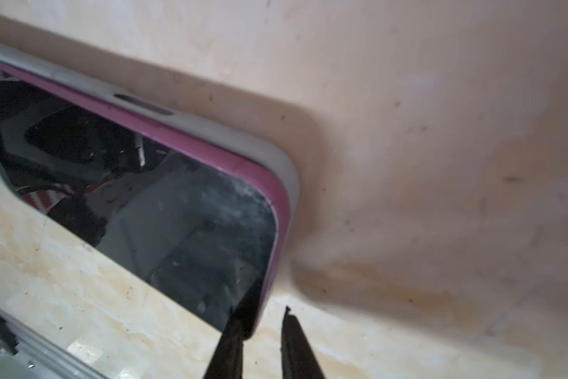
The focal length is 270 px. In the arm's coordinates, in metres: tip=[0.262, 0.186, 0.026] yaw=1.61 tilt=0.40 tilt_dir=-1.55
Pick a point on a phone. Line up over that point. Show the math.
Phone: pixel (177, 192)
Going straight down, the gripper lands at: (276, 299)
Error right in the picture ≈ -0.024 m
Error up in the picture ≈ 0.051 m
Picture right, in the arm's axes = (cos(yaw), sin(yaw)) = (cos(1.61), sin(1.61)) = (-0.039, 0.999)
Picture up, in the arm's axes = (-sin(yaw), cos(yaw)) = (-0.999, -0.039)
Move = error right · picture right + error up · picture up = -0.024 · (-0.039, 0.999) + 0.051 · (-0.999, -0.039) = (-0.050, -0.026) m
Target = tip + move = (0.262, 0.186) + (-0.050, -0.026) = (0.212, 0.160) m
Length of the move = √((-0.050)² + (-0.026)²) = 0.056 m
Lined up before the move (within 0.02 m)? 0.056 ≥ 0.02, so no
